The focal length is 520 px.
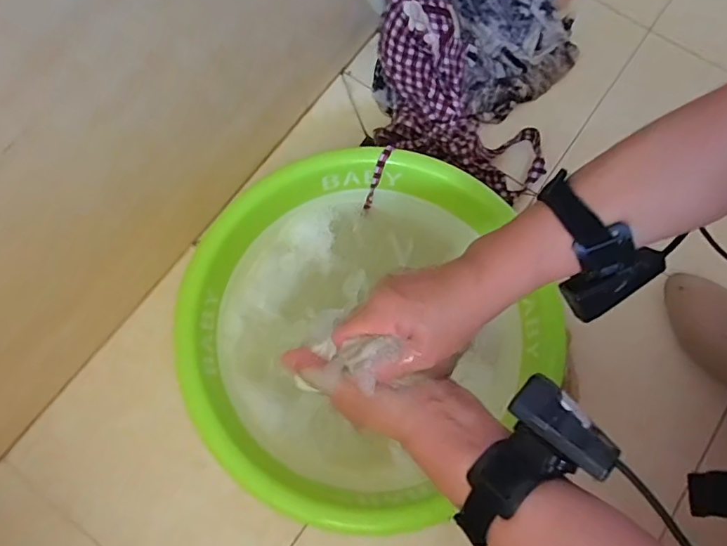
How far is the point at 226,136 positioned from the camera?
563 mm

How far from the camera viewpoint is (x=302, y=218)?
1.849 ft

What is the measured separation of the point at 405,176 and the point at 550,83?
290mm

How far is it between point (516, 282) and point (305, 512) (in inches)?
10.19

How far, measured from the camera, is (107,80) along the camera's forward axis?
0.367m

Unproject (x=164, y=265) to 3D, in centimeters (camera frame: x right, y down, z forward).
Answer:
(-23.3, -0.9, 61.1)

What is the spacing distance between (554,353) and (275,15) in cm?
41.5

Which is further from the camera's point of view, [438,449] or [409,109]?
[409,109]

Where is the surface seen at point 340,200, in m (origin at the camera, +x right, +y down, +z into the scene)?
(-0.026, -0.080, 0.572)

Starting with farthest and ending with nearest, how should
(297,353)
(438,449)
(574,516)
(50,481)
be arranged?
1. (50,481)
2. (297,353)
3. (438,449)
4. (574,516)

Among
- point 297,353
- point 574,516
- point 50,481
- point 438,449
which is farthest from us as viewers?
point 50,481

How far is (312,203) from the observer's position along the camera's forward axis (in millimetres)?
565

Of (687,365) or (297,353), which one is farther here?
(687,365)

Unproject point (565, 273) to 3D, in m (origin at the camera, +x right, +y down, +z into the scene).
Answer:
(0.138, 0.000, 0.356)

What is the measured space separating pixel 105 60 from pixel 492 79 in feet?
1.520

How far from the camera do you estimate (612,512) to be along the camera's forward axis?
12.41 inches

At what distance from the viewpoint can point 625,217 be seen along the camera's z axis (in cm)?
33.4

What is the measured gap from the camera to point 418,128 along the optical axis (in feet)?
1.988

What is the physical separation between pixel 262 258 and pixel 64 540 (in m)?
0.349

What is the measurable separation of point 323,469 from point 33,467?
12.41 inches

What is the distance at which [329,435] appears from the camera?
52.6cm

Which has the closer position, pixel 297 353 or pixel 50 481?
pixel 297 353

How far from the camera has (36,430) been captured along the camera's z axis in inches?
22.13
